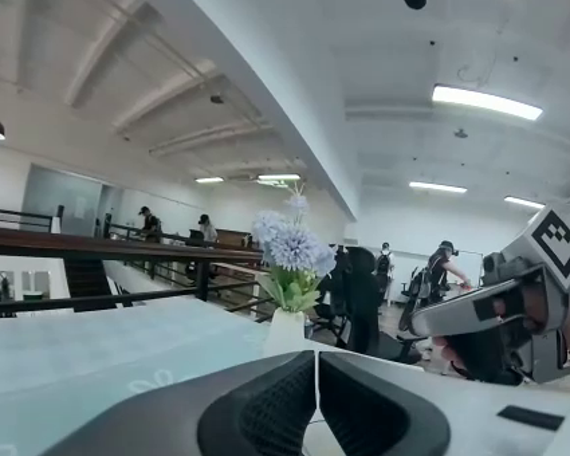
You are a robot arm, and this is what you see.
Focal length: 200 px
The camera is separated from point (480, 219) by 13.2 ft.
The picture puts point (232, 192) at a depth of 21.2 ft.
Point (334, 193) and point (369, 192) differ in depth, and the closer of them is point (334, 193).
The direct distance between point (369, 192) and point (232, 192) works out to 13.7 ft.
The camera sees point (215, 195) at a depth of 21.6 ft.
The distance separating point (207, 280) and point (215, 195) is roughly 19.3 ft.
